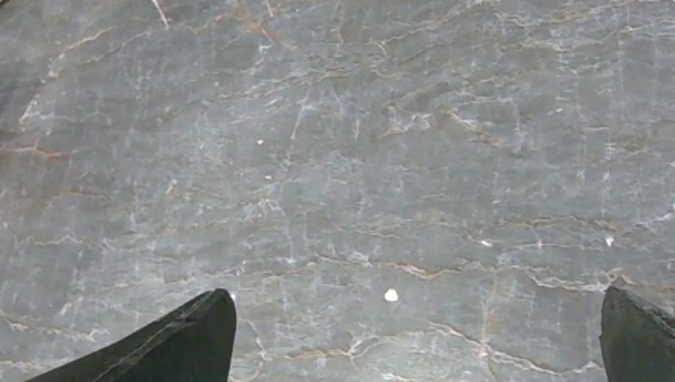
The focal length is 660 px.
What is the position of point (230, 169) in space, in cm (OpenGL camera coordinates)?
(-6.3, 1.3, -41.9)

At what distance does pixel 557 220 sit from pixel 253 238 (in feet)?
0.57

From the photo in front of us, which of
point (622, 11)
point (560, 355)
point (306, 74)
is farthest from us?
point (306, 74)

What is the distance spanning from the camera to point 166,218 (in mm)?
428

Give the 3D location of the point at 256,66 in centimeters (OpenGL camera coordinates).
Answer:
(-5.0, 7.9, -44.1)

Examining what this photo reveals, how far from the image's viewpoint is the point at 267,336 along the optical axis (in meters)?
0.36

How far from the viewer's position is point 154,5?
51.2 centimetres

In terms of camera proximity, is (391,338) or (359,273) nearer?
(391,338)

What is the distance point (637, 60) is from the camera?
0.32 m

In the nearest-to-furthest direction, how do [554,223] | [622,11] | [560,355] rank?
[560,355], [554,223], [622,11]

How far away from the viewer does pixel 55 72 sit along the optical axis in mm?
536

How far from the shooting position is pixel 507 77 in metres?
0.35

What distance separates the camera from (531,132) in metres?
0.33

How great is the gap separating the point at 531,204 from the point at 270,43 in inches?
8.32

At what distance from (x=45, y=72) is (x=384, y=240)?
1.093 feet

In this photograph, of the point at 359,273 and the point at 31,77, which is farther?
the point at 31,77

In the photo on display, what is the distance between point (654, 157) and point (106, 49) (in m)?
0.40

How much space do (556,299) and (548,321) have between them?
0.01 m

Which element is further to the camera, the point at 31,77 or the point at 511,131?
the point at 31,77

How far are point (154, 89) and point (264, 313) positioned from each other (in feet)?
0.64

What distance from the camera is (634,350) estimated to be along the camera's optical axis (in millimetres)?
118

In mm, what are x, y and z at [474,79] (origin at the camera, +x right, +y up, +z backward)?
(76, 61, -360)

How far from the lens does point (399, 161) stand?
363mm
